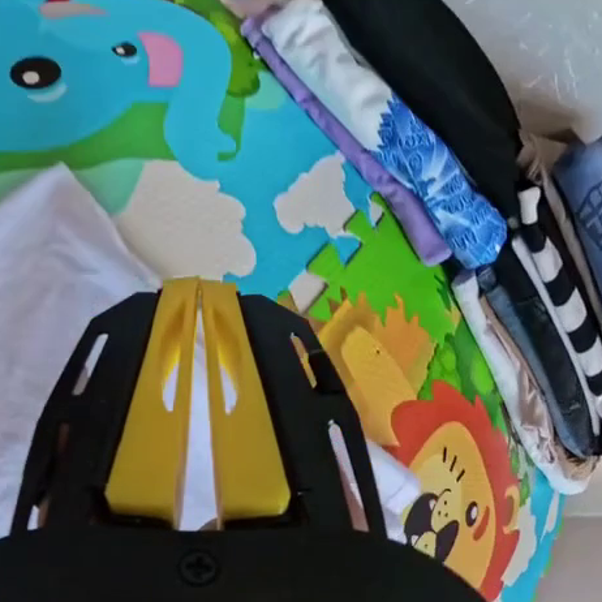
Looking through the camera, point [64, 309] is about 260 mm away.
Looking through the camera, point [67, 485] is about 52 mm away.
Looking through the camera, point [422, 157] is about 490 mm away.
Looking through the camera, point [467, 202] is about 500 mm away.
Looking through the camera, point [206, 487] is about 279 mm away.
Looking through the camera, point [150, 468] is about 61 mm away.
